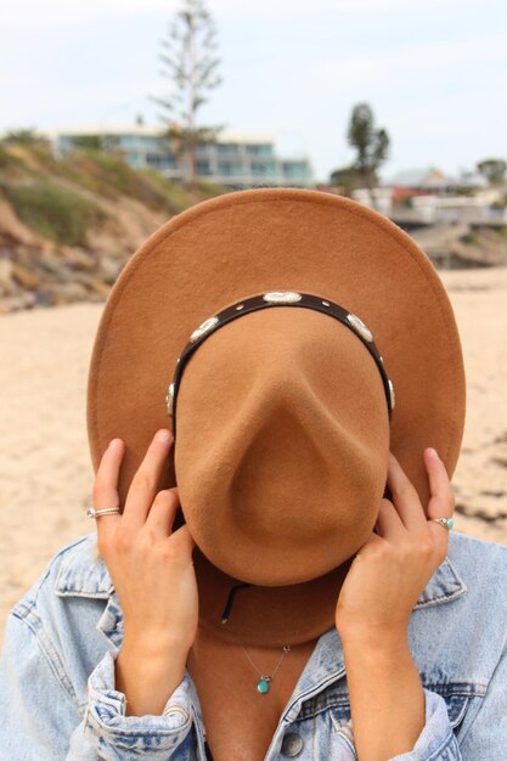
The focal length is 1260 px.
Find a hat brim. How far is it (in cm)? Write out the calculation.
Pixel: (258, 265)
Edges: (203, 619), (349, 199)
Size in the image = √((349 − 203)² + (619 − 199)²) = 445 px
Actual size ≈ 38.9 cm
Depth = focal length × actual size ÷ size in the image = 1260 × 38.9 ÷ 445 = 110.1 cm
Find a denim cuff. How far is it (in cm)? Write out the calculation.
Pixel: (133, 728)
Edges: (88, 704), (190, 739)
Size in the image = √((190 − 88)² + (739 − 704)²) = 108 px
Actual size ≈ 8.8 cm
Depth = focal length × actual size ÷ size in the image = 1260 × 8.8 ÷ 108 = 102.7 cm
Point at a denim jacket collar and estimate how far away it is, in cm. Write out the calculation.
Pixel: (317, 668)
Edges: (55, 591), (460, 595)
Size in the image = √((460 − 55)² + (595 − 591)²) = 405 px
Actual size ≈ 36.2 cm
Depth = focal length × actual size ÷ size in the image = 1260 × 36.2 ÷ 405 = 112.6 cm
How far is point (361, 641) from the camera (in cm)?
103.4
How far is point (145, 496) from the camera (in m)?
1.08
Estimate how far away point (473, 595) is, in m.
1.13
